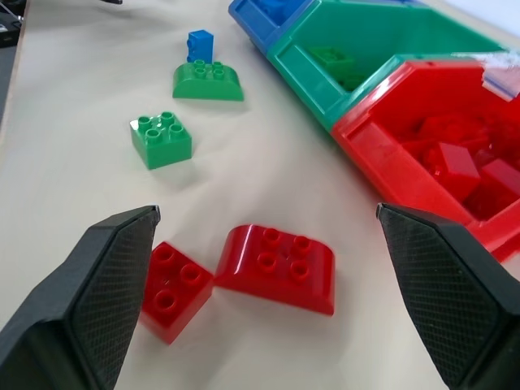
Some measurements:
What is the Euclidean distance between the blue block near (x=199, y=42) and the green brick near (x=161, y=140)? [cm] They're about 14.1 centimetres apart.
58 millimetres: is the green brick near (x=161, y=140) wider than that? Nope.
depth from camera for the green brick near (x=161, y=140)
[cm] That's 20.3 centimetres.
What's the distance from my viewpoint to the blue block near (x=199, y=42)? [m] About 0.296 metres.
